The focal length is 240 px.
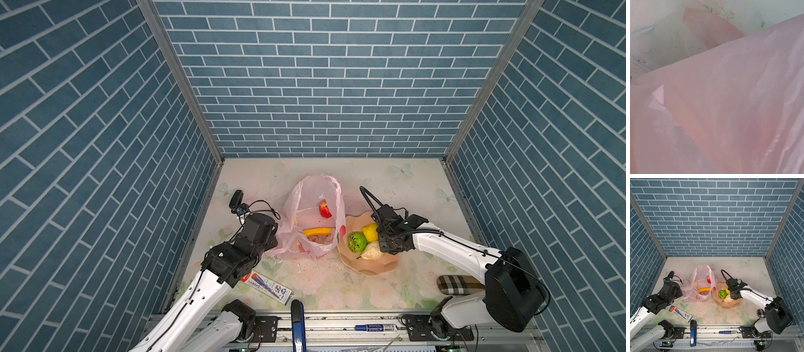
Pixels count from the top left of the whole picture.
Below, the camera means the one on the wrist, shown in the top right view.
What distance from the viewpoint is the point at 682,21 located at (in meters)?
0.430

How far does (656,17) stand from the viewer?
0.402 meters

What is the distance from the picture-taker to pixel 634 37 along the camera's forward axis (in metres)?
0.361

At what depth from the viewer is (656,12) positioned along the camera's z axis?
0.405m

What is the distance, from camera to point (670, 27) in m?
0.410

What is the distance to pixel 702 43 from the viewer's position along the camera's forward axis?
1.429 feet

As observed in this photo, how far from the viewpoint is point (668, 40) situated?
39.8 cm

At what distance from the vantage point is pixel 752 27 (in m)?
0.521

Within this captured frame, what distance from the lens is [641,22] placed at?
0.380m
